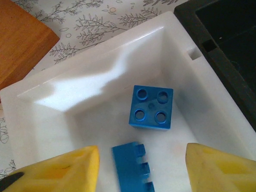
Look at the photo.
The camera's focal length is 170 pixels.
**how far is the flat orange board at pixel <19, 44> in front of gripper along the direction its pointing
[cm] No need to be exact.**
12 cm

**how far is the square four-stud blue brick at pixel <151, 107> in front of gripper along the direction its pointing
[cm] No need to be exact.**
4 cm

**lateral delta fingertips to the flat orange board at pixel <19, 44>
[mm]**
left 135 mm

